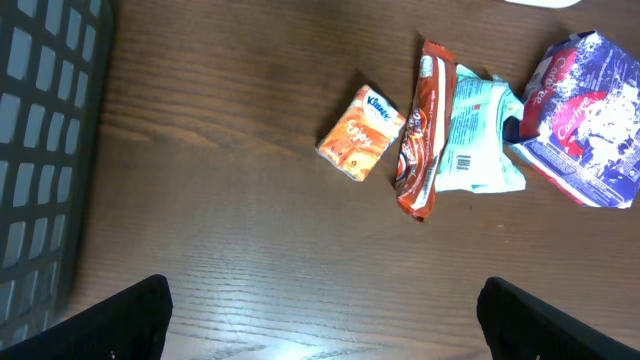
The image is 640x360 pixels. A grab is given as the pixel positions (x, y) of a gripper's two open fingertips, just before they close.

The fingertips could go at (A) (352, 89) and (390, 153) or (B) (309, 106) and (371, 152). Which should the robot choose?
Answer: A

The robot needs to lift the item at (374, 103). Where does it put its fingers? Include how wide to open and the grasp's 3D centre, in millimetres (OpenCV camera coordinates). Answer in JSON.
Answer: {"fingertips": [[328, 114], [388, 160]], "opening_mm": 73, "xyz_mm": [34, -41, 310]}

